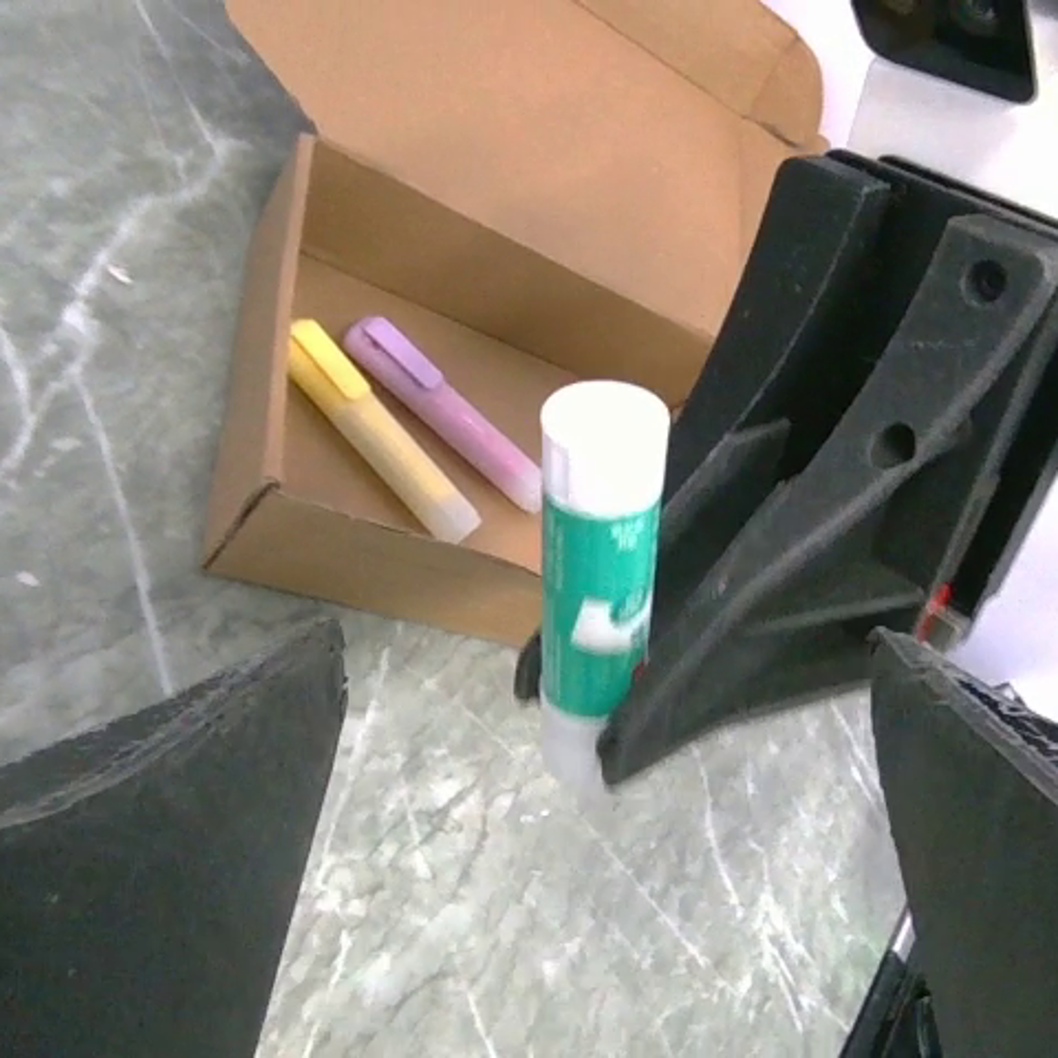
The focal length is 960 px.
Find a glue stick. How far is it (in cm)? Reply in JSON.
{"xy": [605, 417], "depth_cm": 14.5}
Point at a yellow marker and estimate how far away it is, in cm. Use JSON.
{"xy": [327, 375], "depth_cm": 39.8}
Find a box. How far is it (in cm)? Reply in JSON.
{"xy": [514, 208], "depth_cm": 46.5}
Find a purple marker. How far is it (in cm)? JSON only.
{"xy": [378, 347], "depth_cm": 42.5}
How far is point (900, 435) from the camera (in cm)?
17.8
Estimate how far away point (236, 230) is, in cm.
42.7
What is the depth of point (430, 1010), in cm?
32.0
